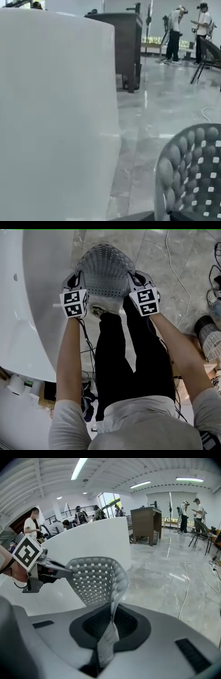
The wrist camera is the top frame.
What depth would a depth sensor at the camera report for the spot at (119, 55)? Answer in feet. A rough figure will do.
Around 4 ft.
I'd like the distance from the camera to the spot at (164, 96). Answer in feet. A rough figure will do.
Around 4 ft.
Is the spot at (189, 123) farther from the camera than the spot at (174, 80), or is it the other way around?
The spot at (174, 80).
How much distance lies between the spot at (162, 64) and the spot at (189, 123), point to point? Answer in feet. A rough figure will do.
Around 8 ft.
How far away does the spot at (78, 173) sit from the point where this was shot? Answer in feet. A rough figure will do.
Around 1 ft.
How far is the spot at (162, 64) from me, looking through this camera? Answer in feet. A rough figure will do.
Around 10 ft.
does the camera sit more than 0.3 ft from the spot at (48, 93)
Yes.
